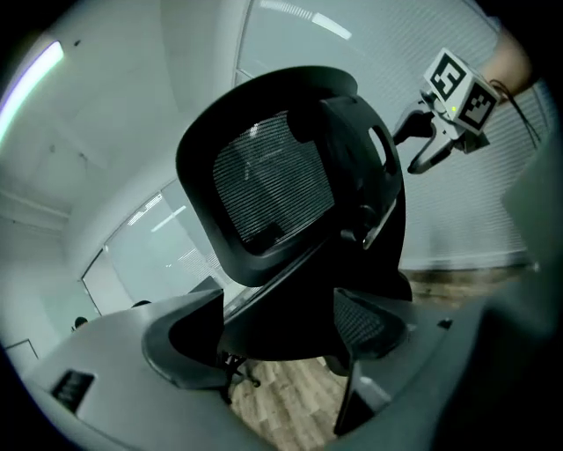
(1) How far is the surface at (187, 117) away from the surface at (164, 264)?
Solution: 2.54 m.
(2) the depth at the surface at (187, 117)?
Solution: 1.73 m.
(3) Checking: how far is the surface at (182, 121) from the surface at (184, 289)?
Solution: 2.77 m.
(4) Depth of the surface at (184, 289) from the viewer?
Solution: 1.40 m.
(5) What's the z-distance of the surface at (223, 285) from the camera?
Solution: 1.57 m.
(6) From the camera, how far is the surface at (182, 121)?
Solution: 1.69 m.
(7) Estimate depth: the surface at (192, 284).
Solution: 1.45 m.
(8) What's the camera depth reading for the surface at (164, 264)?
Solution: 1.37 m.
